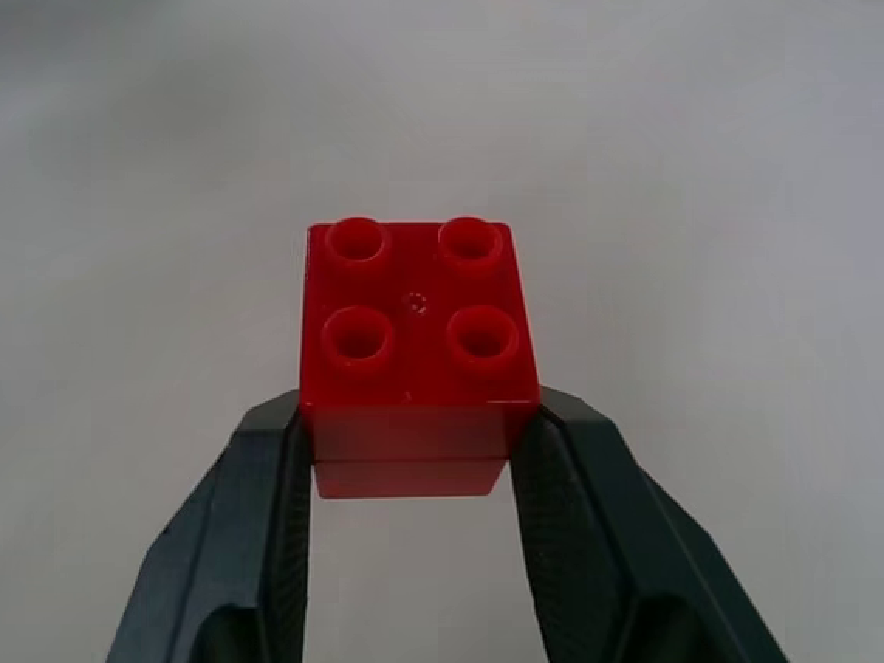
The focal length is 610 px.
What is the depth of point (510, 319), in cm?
8.3
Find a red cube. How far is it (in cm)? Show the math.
Location: (421, 389)
Edge pixels: (300, 358), (532, 355)
Size in the image = sqrt((532 - 300)^2 + (358 - 355)^2) = 232 px
Actual size: about 3.2 cm
Depth = focal length * actual size / size in the image = 610 * 3.2 / 232 = 8.4 cm
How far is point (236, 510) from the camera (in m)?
0.066
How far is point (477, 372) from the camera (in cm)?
8.1
